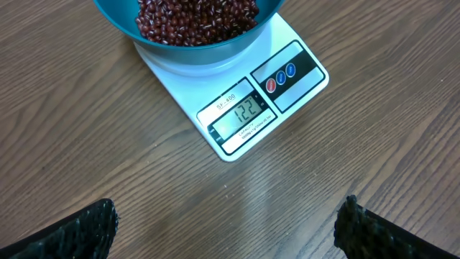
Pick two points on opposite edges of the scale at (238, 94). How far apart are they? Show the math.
True span ≈ 15.2 cm
Edges: (180, 107), (286, 22)
Apparent span = √((286 - 180)² + (107 - 22)²) = 136 px
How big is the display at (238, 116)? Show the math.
True span ≈ 5.1 cm
Edges: (218, 132), (256, 102)
Apparent span = √((256 - 218)² + (132 - 102)²) = 48 px
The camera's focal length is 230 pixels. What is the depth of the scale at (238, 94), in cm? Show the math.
Depth = focal length · true span / apparent span = 230 · 15.2 / 136 = 25.7 cm
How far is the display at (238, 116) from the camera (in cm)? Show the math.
Depth = focal length · true span / apparent span = 230 · 5.1 / 48 = 24.4 cm
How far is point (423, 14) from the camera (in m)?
0.295
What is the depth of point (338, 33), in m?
0.287
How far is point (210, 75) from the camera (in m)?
0.244
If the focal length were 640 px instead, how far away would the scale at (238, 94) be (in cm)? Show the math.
Depth = focal length · true span / apparent span = 640 · 15.2 / 136 = 71.5 cm
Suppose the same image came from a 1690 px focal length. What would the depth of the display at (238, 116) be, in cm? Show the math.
Depth = focal length · true span / apparent span = 1690 · 5.1 / 48 = 179.6 cm
